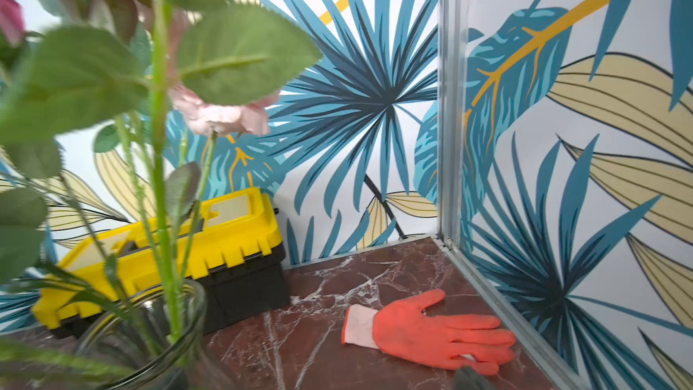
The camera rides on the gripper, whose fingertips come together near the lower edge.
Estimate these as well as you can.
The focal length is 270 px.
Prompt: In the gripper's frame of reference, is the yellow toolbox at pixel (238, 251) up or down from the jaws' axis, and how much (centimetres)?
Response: Shift 12.7 centimetres down.

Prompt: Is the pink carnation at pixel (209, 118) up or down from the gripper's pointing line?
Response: You'd move up.

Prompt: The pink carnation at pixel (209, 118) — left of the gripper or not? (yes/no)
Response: Yes

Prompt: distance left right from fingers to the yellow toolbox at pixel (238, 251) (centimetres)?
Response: Around 12.5 centimetres left.

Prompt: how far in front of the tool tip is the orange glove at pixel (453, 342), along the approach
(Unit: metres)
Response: Approx. 0.201 metres.

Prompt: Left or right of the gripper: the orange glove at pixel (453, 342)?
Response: It's right for the orange glove at pixel (453, 342).

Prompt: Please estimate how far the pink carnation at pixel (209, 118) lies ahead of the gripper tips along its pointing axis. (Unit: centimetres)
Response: Looks like 11.9 centimetres.

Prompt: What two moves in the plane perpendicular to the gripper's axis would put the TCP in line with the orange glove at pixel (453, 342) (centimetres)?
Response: Shift 18.2 centimetres right and 20.7 centimetres down.

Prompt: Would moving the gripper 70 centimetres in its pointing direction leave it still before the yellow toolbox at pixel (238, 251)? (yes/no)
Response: No

